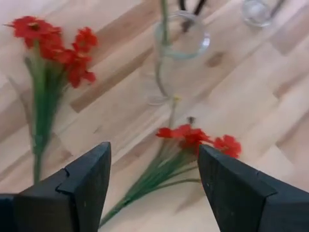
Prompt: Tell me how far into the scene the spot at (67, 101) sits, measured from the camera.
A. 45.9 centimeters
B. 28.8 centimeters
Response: B

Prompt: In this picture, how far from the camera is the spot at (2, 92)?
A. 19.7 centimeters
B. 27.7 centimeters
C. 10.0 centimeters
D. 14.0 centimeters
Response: B

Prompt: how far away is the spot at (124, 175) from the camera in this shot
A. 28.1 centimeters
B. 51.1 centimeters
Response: A

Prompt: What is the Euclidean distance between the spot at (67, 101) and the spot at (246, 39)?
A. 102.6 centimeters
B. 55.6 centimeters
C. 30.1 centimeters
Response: C

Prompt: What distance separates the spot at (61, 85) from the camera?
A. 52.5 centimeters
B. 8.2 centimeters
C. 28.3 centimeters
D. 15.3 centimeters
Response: C

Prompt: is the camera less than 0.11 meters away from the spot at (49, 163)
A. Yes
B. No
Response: B

